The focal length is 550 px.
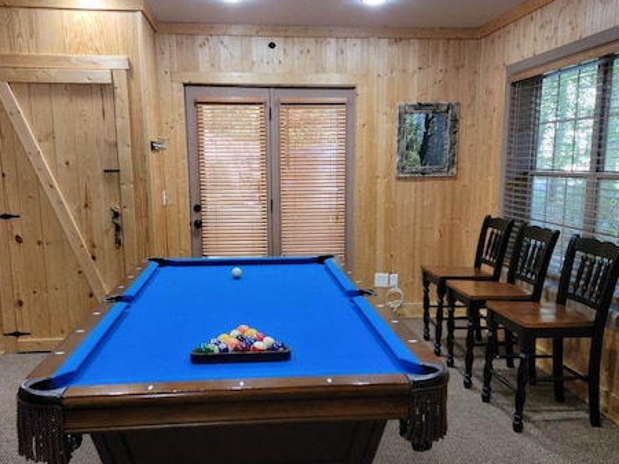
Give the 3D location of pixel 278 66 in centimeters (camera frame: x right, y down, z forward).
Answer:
(-26, -139, 467)

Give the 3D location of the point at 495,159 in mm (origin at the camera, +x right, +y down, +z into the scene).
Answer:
(1530, -595, 4502)

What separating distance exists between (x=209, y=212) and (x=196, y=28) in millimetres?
1515

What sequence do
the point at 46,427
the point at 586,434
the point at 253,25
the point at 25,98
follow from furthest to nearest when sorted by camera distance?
the point at 253,25
the point at 25,98
the point at 586,434
the point at 46,427

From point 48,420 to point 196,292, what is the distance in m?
1.27

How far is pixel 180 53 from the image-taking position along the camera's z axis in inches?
180

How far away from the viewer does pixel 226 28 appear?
4.57 metres

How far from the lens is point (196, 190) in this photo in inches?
187

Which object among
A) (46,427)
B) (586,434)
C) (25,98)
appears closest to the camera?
(46,427)

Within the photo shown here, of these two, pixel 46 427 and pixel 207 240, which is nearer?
pixel 46 427

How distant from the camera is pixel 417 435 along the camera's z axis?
4.83ft

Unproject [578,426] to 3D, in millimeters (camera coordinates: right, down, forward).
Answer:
(1453, 1049, 2900)

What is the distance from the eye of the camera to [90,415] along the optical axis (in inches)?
54.8

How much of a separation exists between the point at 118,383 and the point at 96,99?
9.60 ft

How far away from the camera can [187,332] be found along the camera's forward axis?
200cm

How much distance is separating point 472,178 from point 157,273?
9.92 ft

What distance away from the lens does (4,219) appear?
396 centimetres

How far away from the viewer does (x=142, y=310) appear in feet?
7.54

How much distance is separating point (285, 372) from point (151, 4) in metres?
3.36

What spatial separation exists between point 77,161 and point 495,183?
3.22 metres

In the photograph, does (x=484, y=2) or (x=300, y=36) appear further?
(x=300, y=36)

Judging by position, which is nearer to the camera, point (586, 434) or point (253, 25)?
point (586, 434)

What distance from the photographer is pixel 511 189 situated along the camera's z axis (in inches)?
168
